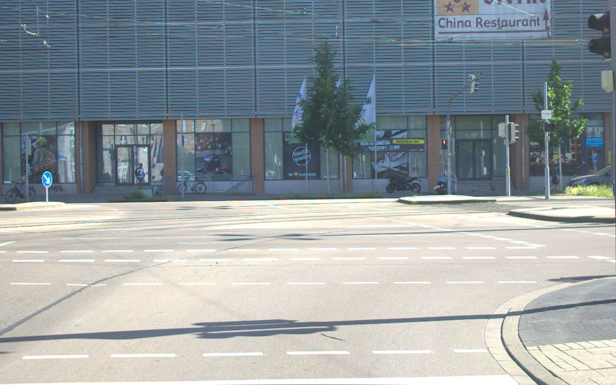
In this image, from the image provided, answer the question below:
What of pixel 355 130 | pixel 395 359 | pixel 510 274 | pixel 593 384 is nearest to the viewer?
pixel 593 384

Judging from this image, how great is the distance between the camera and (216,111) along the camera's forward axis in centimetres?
6642

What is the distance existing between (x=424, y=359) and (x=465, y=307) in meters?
3.44

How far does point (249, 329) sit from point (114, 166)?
2376 inches

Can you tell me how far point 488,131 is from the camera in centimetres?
6865

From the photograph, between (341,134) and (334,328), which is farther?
(341,134)

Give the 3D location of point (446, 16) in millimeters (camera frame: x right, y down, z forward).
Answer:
(8424, -10212, 65813)

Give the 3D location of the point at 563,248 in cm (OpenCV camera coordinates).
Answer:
(456, 105, 1951)

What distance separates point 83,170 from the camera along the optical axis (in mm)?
67818

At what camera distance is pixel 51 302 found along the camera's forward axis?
12.1m

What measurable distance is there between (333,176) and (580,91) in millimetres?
16313

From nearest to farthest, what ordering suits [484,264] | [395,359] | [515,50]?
[395,359] < [484,264] < [515,50]

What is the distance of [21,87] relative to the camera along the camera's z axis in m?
67.0

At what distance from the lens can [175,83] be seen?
66.6m

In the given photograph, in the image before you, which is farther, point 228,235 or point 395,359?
point 228,235

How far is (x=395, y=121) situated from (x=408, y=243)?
46.7 metres

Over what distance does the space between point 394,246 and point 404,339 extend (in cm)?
996

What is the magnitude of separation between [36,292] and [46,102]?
183 feet

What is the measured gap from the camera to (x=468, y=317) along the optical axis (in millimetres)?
11289

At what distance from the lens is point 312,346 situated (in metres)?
9.49

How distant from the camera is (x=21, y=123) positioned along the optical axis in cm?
6785

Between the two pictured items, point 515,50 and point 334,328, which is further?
point 515,50

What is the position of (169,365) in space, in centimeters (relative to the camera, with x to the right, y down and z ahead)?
(-106, 136, 851)
